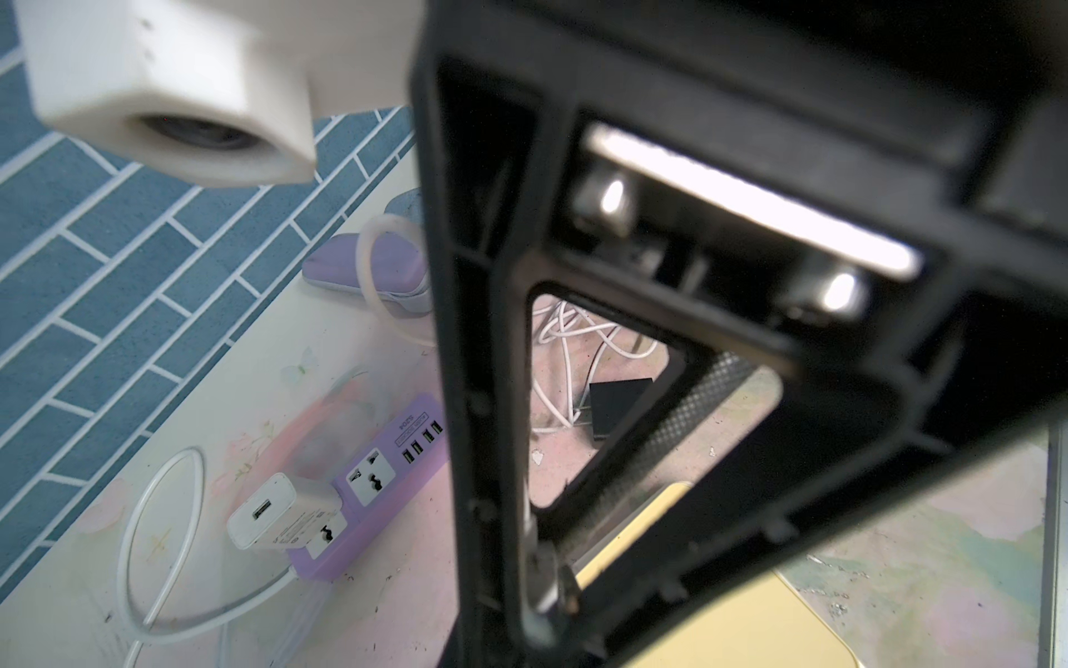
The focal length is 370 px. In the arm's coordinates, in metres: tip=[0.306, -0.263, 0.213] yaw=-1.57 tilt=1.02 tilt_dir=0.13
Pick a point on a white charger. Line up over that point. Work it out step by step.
White charger: at (287, 511)
Going straight down, the gripper lands at: (522, 569)
Gap right in the picture ~ -0.184 m
Gap up in the picture ~ 0.041 m
Picture right, in the arm's axes = (cos(yaw), sin(yaw)) = (cos(-1.57), sin(-1.57)) = (0.001, -1.000)
Picture up, in the arm's axes = (-sin(yaw), cos(yaw)) = (1.000, 0.001)
Move = gap right * picture right + gap up * picture up = -0.184 * (0.001, -1.000) + 0.041 * (1.000, 0.001) = (0.041, 0.184) m
Target = tip + move = (0.306, -0.263) + (0.041, 0.184) = (0.347, -0.079) m
Distance to move = sqrt(0.041**2 + 0.184**2) = 0.189 m
Already lined up (within 0.02 m)? 0.189 >= 0.02, so no
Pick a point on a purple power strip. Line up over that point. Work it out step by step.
Purple power strip: at (384, 476)
Going straight down, the gripper lands at: (522, 569)
Gap right in the picture ~ -0.150 m
Gap up in the picture ~ 0.073 m
Picture right, in the arm's axes = (cos(yaw), sin(yaw)) = (cos(-1.57), sin(-1.57)) = (0.001, -1.000)
Picture up, in the arm's axes = (-sin(yaw), cos(yaw)) = (1.000, 0.001)
Move = gap right * picture right + gap up * picture up = -0.150 * (0.001, -1.000) + 0.073 * (1.000, 0.001) = (0.073, 0.150) m
Target = tip + move = (0.306, -0.263) + (0.073, 0.150) = (0.379, -0.113) m
Distance to move = sqrt(0.073**2 + 0.150**2) = 0.167 m
Already lined up (within 0.02 m)? 0.167 >= 0.02, so no
